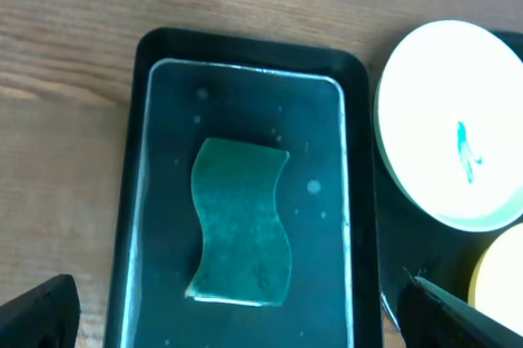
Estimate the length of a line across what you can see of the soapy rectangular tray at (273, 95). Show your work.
True span ≈ 19.8 cm
Opposite edges: (120, 197), (372, 198)
Span in the image = √((372 - 120)² + (198 - 197)²) = 252 px
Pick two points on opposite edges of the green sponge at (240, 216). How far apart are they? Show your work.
True span ≈ 11.6 cm
Opposite edges: (236, 303), (245, 143)
Span in the image = √((245 - 236)² + (303 - 143)²) = 160 px
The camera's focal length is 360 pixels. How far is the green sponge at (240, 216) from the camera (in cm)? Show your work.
Distance from the camera = focal length × true span / span in the image = 360 × 11.6 / 160 = 26.1 cm
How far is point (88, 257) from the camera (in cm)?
26.4
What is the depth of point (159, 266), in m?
0.268
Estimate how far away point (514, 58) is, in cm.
35.1
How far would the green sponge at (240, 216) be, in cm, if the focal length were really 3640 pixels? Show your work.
Distance from the camera = focal length × true span / span in the image = 3640 × 11.6 / 160 = 263.9 cm
